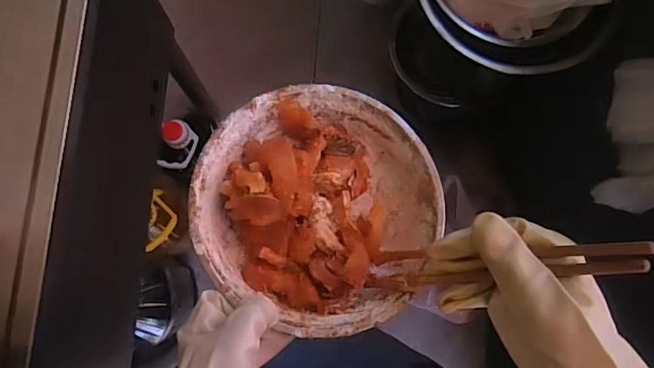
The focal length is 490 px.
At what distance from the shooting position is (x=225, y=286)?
0.372 meters

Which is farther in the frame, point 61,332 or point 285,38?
point 285,38

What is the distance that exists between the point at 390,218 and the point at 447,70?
0.746 m

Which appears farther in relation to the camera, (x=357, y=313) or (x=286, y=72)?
(x=286, y=72)

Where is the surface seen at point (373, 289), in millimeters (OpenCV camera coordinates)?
(39, 88, 412)

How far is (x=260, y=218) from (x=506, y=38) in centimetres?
62.7

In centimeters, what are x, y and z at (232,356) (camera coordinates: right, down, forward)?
(-6.3, 11.4, 32.7)

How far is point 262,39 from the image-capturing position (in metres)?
1.432

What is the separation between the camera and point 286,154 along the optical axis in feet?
1.313

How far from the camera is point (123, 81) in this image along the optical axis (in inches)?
29.25

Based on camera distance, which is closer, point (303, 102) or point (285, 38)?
point (303, 102)

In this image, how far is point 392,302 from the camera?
1.276ft

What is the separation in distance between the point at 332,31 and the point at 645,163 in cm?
86.7

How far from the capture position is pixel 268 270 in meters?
0.404

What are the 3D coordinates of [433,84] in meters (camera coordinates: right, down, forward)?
(0.246, -0.231, 1.143)

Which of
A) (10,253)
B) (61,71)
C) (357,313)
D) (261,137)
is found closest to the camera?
(357,313)

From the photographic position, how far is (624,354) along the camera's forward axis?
0.295 meters

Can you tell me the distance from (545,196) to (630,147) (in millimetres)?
338

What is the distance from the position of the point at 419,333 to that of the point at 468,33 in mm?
609

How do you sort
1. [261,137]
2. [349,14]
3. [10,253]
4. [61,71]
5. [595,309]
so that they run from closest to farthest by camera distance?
[595,309], [261,137], [61,71], [10,253], [349,14]

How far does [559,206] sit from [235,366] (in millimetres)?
861

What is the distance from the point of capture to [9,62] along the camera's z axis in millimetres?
599

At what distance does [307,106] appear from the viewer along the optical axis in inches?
16.99
